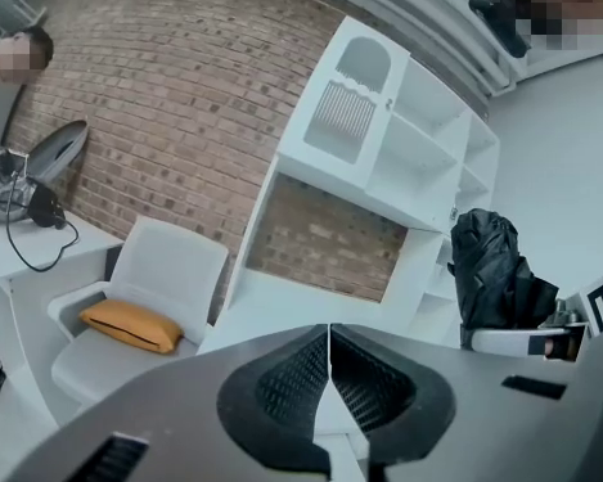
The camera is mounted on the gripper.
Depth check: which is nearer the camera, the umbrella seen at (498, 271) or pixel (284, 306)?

Pretty sure it's the umbrella seen at (498, 271).

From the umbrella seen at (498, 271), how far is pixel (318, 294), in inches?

~29.9 inches

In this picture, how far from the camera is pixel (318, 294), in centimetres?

85.6 centimetres or so.

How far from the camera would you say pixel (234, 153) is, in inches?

About 31.2 inches.

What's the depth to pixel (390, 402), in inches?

Somewhere near 2.4 inches.

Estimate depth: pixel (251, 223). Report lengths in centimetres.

Maybe 55.2 centimetres.

